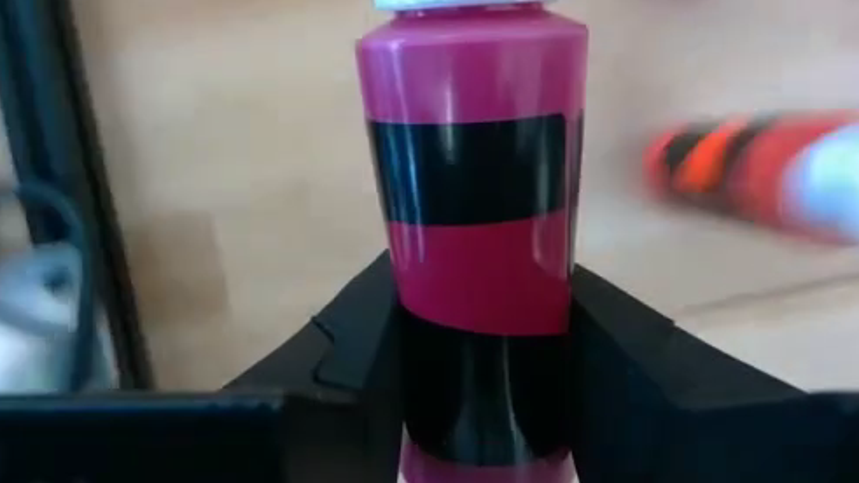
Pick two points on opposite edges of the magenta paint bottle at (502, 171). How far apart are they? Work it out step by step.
Physical span ≈ 2.8 cm
Opposite edges: (377, 171), (578, 171)
Span in pixels = 578 - 377 = 201 px
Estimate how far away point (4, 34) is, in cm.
18.5
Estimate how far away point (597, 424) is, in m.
0.08
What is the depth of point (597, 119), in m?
0.21
